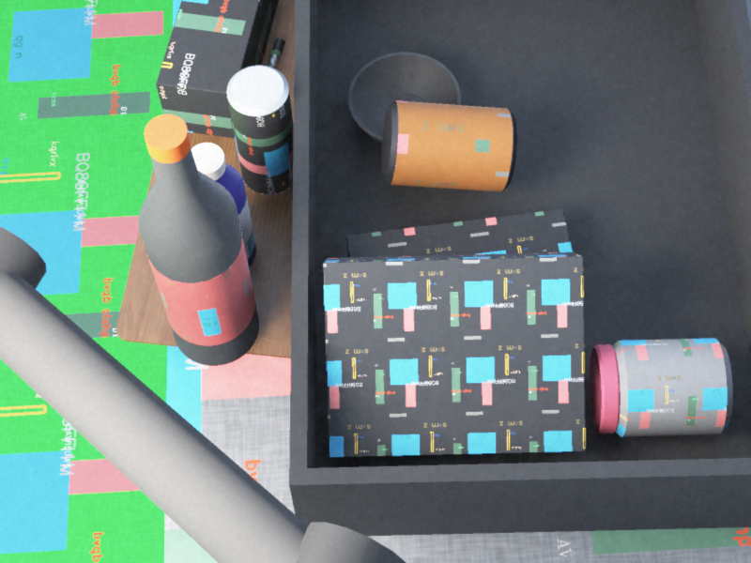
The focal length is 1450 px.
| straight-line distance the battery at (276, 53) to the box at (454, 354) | 40.8 cm |
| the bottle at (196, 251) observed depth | 108.9 cm |
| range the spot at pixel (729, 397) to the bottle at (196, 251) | 43.7 cm |
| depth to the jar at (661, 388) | 115.2 cm |
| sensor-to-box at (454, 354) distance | 115.2 cm |
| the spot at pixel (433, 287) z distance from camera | 114.7 cm |
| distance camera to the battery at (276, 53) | 140.4 cm |
